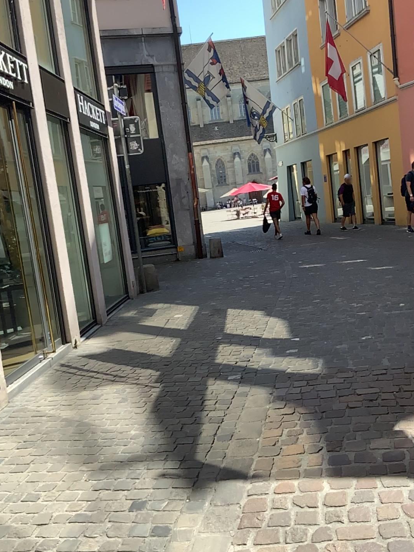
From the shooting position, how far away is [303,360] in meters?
4.69

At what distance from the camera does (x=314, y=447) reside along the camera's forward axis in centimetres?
310

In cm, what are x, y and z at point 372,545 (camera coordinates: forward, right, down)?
(221, 59, 97)

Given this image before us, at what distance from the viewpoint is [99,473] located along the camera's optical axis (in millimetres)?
3161

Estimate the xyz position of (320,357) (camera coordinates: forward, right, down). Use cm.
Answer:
(469, 86, 62)

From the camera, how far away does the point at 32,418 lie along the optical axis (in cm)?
414

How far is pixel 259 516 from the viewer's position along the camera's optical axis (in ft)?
8.35

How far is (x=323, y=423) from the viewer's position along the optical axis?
133 inches

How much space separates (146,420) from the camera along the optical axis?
152 inches

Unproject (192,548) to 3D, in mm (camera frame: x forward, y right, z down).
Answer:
(2395, -54, 1047)

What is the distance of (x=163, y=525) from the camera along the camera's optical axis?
2.59m

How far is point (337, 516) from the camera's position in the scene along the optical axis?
2.44m

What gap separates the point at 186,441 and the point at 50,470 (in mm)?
731
